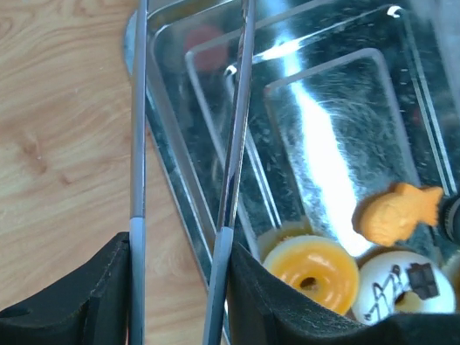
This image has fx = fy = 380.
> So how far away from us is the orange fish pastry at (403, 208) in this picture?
26.3 cm
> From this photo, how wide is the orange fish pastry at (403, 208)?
3.4 cm
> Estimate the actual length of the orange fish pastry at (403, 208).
6.7 cm
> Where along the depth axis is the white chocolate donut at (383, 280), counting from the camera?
25.8 cm
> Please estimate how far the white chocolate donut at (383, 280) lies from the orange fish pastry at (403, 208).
5.3 cm
